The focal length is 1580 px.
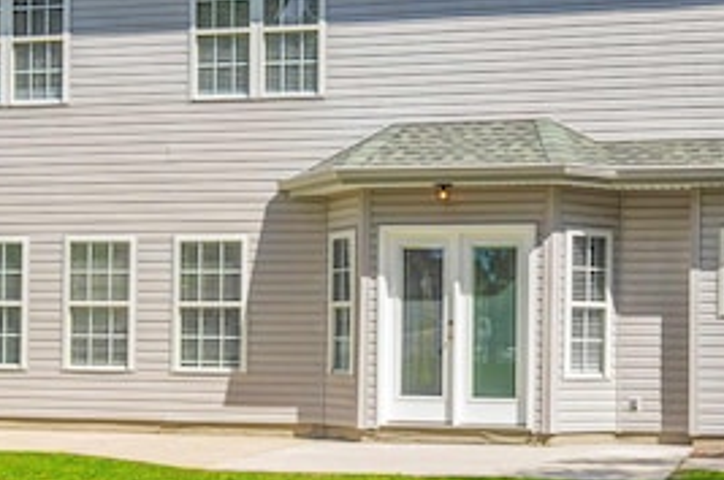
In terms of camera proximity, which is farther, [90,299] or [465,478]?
[90,299]

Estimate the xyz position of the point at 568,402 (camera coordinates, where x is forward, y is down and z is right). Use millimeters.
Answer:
(16190, 1653, 2105)

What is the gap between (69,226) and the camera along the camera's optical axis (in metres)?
18.7

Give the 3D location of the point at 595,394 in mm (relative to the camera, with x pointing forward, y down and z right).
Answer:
(16362, 1589, 2409)

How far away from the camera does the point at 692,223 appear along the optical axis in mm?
16063

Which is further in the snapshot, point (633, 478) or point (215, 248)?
point (215, 248)

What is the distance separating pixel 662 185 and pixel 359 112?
358 centimetres

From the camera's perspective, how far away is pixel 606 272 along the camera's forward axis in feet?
53.9

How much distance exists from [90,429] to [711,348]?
7.19 m

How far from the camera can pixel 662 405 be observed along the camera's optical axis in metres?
16.3

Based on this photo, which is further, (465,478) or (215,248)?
(215,248)

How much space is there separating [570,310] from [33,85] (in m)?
7.06

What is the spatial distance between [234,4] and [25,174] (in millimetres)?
3271

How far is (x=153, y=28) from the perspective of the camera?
18.2m

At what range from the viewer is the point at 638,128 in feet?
54.1

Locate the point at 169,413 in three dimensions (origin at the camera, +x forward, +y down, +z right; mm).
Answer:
(18208, 1957, -2180)

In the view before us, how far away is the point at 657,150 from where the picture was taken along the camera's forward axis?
52.9ft

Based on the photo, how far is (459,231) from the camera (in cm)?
1642

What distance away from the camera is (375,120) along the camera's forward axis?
17456mm

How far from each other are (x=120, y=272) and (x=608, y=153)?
591 cm

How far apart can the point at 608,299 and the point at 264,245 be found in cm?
397
